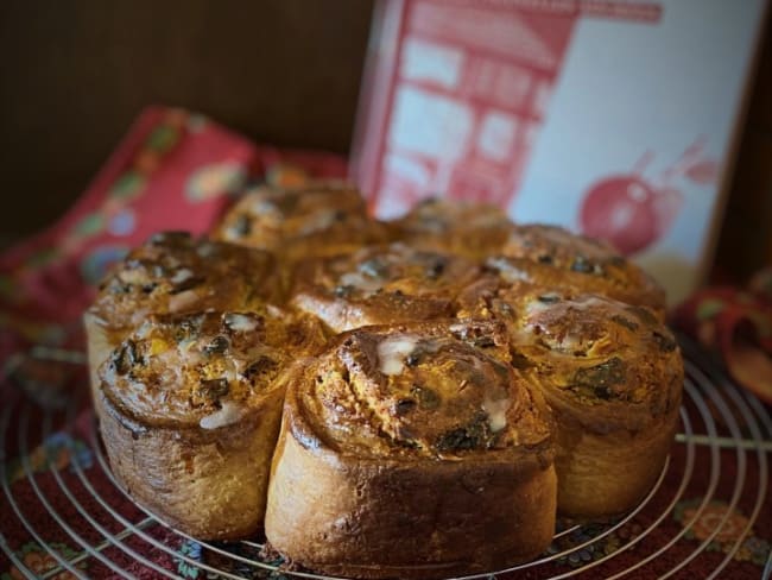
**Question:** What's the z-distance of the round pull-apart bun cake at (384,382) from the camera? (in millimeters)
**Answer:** 416

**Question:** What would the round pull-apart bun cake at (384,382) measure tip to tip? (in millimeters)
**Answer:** 231

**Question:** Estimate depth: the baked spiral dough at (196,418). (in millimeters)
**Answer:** 425

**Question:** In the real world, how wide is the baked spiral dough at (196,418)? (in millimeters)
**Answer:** 86

